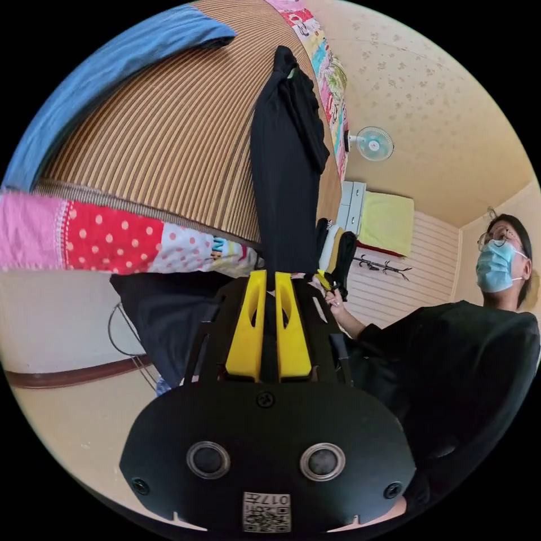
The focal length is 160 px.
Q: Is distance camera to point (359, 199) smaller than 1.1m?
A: no
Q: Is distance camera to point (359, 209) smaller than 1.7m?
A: no
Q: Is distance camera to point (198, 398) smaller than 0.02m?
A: no
